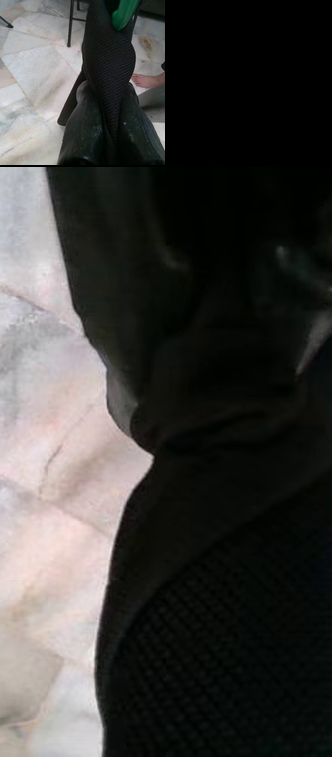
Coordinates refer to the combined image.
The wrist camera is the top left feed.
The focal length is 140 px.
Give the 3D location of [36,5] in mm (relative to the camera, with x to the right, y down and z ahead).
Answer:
(-366, -621, 1134)

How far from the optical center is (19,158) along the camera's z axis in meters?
0.64

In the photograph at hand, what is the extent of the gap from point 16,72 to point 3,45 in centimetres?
23.1

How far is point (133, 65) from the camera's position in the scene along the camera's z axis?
6.7 centimetres

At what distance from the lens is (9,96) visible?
770 millimetres

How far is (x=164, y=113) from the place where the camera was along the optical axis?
0.913ft

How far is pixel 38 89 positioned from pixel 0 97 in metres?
0.20

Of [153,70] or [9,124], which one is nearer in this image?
[9,124]

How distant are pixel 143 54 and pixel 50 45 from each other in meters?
0.68

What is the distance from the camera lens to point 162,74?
835 mm

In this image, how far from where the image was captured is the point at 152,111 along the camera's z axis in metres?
0.30

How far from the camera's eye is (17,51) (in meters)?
0.91

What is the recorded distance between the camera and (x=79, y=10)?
1.14 meters

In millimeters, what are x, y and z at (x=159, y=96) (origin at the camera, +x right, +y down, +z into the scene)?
(165, 31, 281)

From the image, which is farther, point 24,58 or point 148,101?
point 24,58

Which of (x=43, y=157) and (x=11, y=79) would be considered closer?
(x=43, y=157)

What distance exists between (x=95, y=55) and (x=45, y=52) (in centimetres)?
92.0
